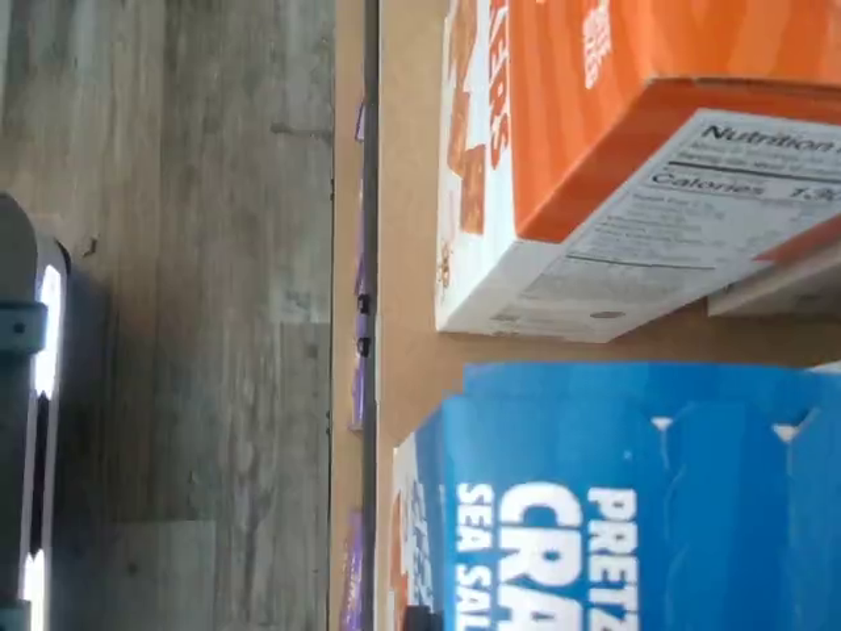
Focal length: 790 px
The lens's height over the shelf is 12 inches.
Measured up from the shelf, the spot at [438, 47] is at 0 inches.
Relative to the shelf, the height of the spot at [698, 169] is 7 inches.
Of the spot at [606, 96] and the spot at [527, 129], the spot at [606, 96] is higher.
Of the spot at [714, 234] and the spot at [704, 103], the spot at [704, 103] is higher.
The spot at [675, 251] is 5 inches above the shelf.
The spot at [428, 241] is 0 inches above the shelf.
